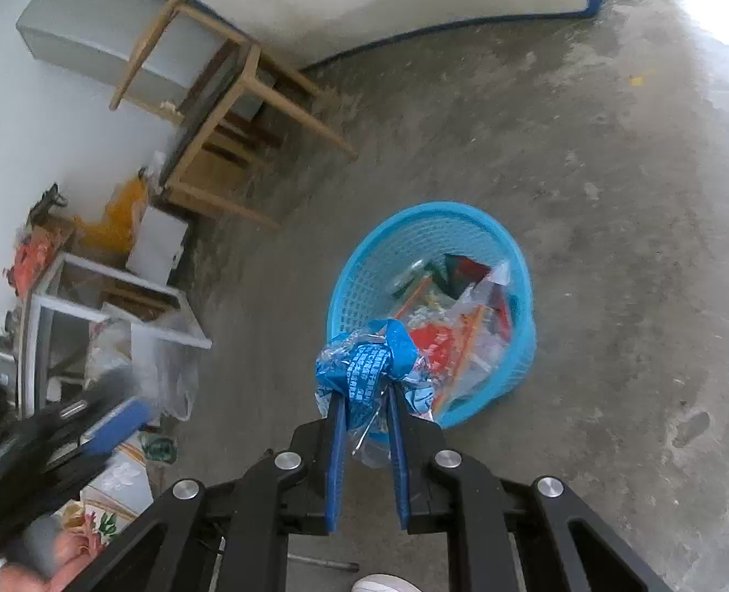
How far is the crumpled blue wrapper at (368, 369) from me, looking through this camera? Answer: About 112 mm.
How far away from the viewer does the spot at pixel (173, 469) sit? Answer: About 1186 mm.
Give me the depth of the blue basket at (431, 309). Answer: About 390 mm.
How far away from the viewer does the spot at pixel (545, 206) sit? Answer: About 475 mm.
